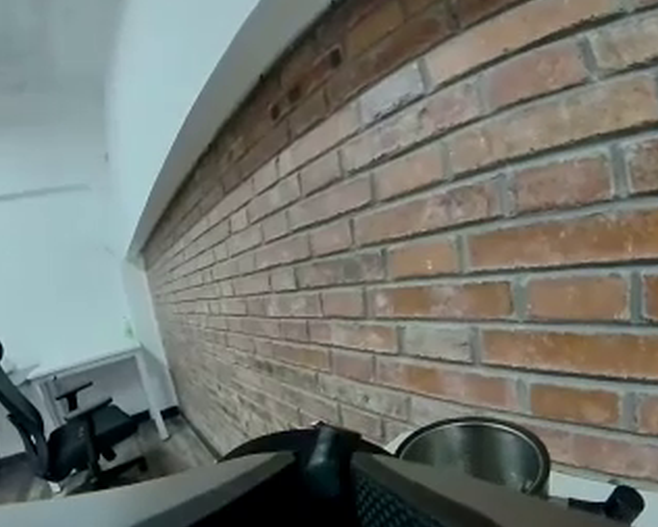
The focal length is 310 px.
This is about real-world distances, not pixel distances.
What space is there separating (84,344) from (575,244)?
2861 millimetres

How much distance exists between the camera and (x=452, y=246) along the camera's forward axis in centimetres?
37.0

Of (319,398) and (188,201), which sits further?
(188,201)

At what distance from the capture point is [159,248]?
1730 mm

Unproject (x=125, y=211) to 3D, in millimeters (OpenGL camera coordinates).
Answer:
(-1187, 333, -1669)

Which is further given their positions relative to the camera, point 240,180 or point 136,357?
point 136,357

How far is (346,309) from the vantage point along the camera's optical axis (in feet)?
1.757

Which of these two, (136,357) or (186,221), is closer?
(186,221)

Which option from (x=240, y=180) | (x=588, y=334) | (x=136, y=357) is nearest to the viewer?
(x=588, y=334)

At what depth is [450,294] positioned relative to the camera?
0.379 m

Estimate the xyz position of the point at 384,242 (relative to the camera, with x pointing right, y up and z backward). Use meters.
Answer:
(0.080, 0.031, -0.456)

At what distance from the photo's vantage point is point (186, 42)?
591mm

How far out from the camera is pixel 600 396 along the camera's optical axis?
24.2 cm

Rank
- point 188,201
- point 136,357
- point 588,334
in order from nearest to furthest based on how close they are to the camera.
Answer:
point 588,334 < point 188,201 < point 136,357

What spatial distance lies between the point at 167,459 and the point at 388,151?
2225mm

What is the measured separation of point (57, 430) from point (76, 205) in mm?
1759

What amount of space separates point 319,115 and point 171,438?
2398 millimetres

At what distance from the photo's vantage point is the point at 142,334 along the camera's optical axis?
230.1 centimetres

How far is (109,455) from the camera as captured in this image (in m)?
1.306

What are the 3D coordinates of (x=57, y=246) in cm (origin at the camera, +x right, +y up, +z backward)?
(-214.0, 19.7, -203.7)

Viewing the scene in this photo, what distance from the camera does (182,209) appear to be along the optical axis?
1.221 metres

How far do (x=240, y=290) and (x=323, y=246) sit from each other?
417 millimetres

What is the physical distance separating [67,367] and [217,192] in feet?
6.289
